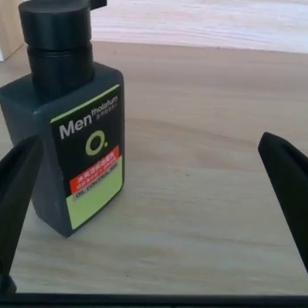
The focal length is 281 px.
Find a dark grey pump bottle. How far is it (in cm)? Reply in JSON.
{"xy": [74, 146], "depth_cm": 15.5}
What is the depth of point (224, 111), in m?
0.31
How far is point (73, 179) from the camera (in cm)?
16.7
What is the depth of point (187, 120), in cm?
29.5
